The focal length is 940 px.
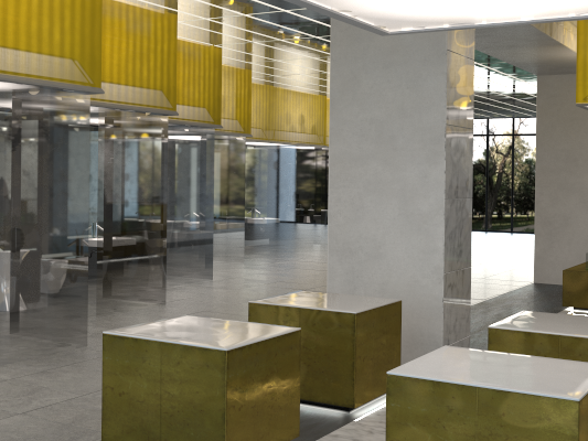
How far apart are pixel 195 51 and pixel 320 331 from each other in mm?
13277

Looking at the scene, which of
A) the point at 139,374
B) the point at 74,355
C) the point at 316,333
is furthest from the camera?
the point at 74,355

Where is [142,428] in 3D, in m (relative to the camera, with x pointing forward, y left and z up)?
(8.50, 1.35, -1.88)

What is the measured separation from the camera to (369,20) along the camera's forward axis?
377 inches

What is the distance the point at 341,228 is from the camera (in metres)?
14.2

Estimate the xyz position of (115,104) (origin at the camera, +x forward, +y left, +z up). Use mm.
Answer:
(17116, 3220, 2140)

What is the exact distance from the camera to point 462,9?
909 cm

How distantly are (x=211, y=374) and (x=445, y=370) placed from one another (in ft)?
6.09

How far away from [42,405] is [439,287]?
5.84m

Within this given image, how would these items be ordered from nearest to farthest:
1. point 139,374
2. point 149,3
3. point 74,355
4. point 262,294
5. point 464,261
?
point 139,374 → point 74,355 → point 464,261 → point 149,3 → point 262,294

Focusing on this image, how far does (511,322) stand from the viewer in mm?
10686

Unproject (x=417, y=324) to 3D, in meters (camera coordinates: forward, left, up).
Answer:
(13.82, -1.58, -1.41)

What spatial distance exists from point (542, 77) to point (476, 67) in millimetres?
3064

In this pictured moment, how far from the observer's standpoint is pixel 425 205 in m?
13.7

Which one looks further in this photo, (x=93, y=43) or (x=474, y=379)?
(x=93, y=43)

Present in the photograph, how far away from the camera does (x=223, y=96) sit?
2762cm

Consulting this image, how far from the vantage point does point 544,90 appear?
26694mm

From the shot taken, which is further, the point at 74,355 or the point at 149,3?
the point at 149,3

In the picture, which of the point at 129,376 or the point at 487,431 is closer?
the point at 487,431

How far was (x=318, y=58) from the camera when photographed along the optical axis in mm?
26922

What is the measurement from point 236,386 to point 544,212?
19731 millimetres

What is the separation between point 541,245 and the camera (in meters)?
26.9

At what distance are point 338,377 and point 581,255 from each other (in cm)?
1685
